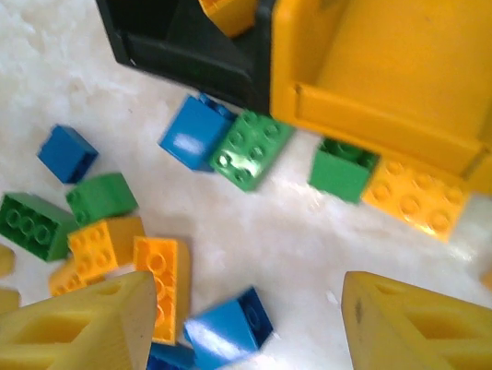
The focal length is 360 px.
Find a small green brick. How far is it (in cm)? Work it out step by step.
Position in the image: (256, 138)
Edge pixels: (228, 133), (273, 162)
Size in the image = sqrt((273 - 228)^2 + (162 - 133)^2) = 54 px
Physical size: about 3.3 cm
Depth = focal length * physical size / size in the image = 360 * 3.3 / 54 = 22.0 cm
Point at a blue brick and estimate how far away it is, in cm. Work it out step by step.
Position in the image: (67, 155)
Edge pixels: (48, 136), (85, 173)
Size in the image = sqrt((85 - 48)^2 + (173 - 136)^2) = 52 px
Physical size: about 4.1 cm
Depth = focal length * physical size / size in the image = 360 * 4.1 / 52 = 28.4 cm
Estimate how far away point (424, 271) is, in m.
0.20
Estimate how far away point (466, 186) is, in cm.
17.5
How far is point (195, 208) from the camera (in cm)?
25.5
